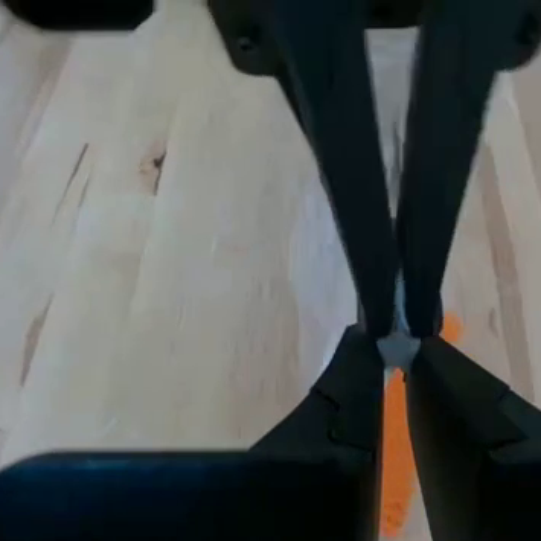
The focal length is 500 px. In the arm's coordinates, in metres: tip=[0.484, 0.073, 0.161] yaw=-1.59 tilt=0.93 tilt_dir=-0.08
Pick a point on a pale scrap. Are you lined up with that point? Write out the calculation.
Pale scrap: at (392, 351)
Going straight down, the gripper lands at: (393, 354)
Offset right in the image ≈ -0.003 m
Offset up in the image ≈ -0.005 m
Image right, in the arm's axes = (cos(yaw), sin(yaw)) = (cos(-1.59), sin(-1.59)) = (-0.019, -1.000)
Image up, in the arm's axes = (-sin(yaw), cos(yaw)) = (1.000, -0.019)
Move = offset right × image right + offset up × image up = -0.003 × (-0.019, -1.000) + (-0.005) × (1.000, -0.019) = (-0.005, 0.003) m
Goal = tip + move = (0.484, 0.073) + (-0.005, 0.003) = (0.479, 0.076) m
Length of the move = √((-0.005)² + 0.003²) = 0.006 m
Lined up (within 0.02 m)? 0.006 < 0.02, so yes
